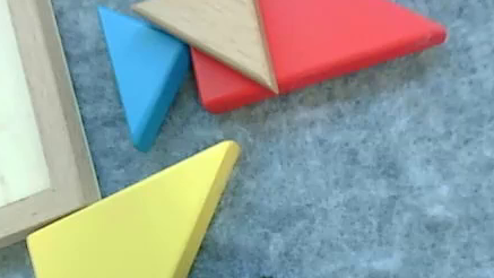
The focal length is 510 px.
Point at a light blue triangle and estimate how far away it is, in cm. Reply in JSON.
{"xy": [144, 66], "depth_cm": 14.9}
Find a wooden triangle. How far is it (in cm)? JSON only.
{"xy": [217, 23], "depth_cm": 14.1}
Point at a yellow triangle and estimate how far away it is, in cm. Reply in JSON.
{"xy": [121, 265], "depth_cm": 14.2}
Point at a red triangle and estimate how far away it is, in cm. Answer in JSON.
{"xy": [320, 23], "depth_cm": 14.0}
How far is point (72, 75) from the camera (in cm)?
16.5
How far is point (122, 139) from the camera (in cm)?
15.8
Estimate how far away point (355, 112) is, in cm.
14.4
